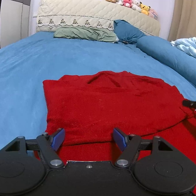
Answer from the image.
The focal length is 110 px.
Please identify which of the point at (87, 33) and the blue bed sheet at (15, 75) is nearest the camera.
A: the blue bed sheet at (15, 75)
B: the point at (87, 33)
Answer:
A
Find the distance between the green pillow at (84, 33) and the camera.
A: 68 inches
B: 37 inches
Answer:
B
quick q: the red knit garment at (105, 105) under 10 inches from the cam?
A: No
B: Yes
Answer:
B
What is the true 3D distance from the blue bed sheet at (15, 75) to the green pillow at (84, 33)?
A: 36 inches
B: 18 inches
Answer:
A
